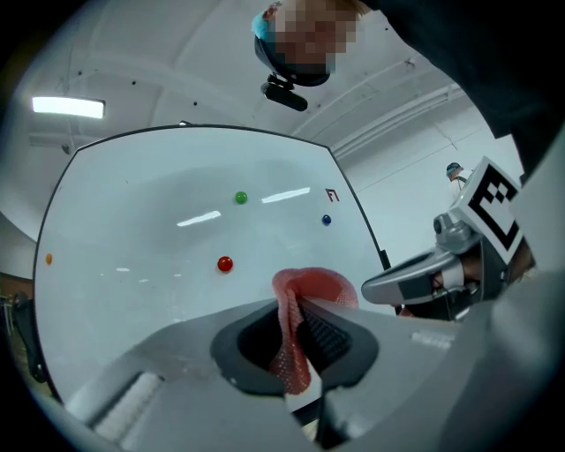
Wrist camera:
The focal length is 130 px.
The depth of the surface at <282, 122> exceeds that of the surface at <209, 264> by 1.766 meters.
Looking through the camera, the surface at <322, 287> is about 0.109 meters away.
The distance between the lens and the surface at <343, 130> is 1.854 meters.
